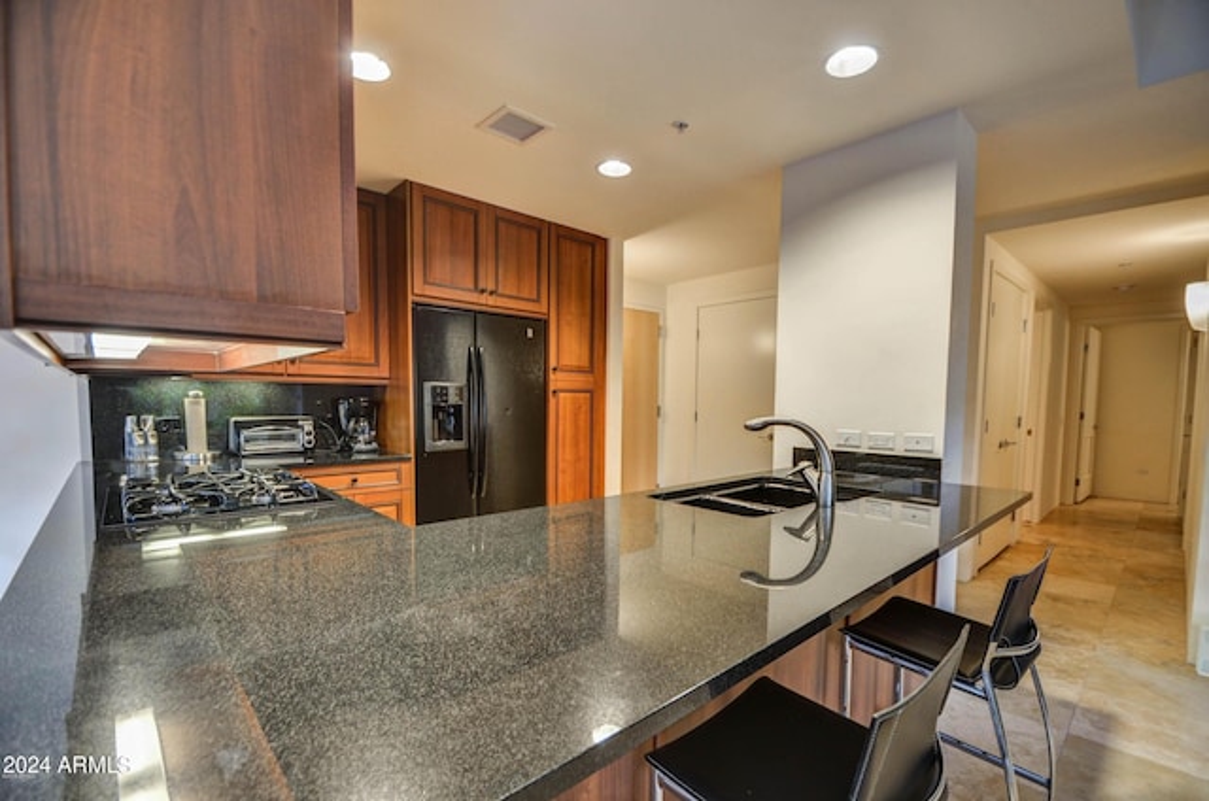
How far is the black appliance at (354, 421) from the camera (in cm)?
309.2
